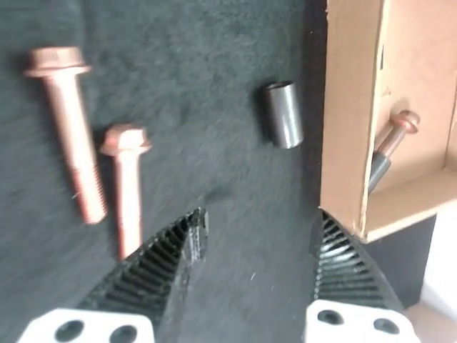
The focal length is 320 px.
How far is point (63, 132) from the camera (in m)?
0.152
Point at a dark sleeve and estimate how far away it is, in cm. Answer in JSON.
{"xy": [283, 115], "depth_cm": 20.5}
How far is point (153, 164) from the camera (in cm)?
18.8
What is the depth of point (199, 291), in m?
0.228
